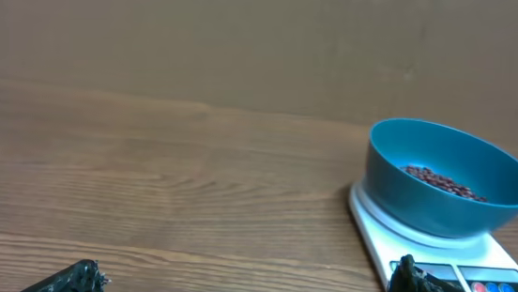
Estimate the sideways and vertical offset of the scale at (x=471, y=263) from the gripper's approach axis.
0.225m to the right, then 0.149m down

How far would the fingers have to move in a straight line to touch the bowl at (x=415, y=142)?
0.380m

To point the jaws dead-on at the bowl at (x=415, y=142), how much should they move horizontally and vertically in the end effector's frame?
0.216m to the right, then 0.071m down

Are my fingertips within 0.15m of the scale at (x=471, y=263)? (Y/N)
N

